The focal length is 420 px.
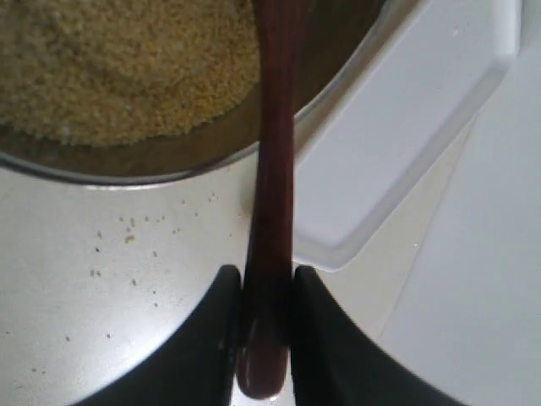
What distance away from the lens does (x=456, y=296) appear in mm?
586

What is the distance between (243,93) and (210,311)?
6.6 cm

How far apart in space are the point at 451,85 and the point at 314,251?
0.18 metres

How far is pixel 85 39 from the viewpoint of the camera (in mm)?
92

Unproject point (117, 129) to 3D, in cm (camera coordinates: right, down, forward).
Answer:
(-3.7, -1.4, 10.3)

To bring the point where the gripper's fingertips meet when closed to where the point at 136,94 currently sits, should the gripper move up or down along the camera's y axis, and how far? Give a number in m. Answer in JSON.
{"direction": "up", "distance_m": 0.055}

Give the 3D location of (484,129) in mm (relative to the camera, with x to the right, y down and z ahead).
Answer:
(221, -56, 431)

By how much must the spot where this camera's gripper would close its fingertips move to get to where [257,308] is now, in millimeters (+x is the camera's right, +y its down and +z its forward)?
(-2, -1, -16)

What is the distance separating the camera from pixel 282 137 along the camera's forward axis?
0.346 feet

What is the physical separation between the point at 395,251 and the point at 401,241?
0.054 ft

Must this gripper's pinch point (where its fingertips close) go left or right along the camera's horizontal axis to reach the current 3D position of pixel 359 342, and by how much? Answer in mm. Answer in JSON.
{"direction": "right", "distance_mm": 18}

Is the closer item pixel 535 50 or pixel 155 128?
pixel 155 128

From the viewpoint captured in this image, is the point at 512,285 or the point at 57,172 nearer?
the point at 57,172

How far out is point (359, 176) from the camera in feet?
1.08

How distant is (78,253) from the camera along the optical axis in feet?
0.62

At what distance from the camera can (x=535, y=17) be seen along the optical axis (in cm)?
34.1

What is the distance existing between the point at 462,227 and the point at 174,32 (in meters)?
0.50

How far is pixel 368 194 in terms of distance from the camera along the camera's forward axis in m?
0.36

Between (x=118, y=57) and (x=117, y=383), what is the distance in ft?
0.23

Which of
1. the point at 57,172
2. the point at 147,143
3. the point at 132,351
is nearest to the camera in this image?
the point at 57,172

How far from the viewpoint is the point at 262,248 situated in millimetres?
105

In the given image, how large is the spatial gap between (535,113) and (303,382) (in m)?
0.39

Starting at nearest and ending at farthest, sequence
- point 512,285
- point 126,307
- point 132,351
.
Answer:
point 126,307 → point 132,351 → point 512,285

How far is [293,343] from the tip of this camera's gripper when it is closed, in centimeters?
1.9

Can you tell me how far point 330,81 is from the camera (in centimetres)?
12.8

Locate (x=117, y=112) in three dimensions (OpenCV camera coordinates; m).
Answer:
(-0.037, -0.018, 0.103)
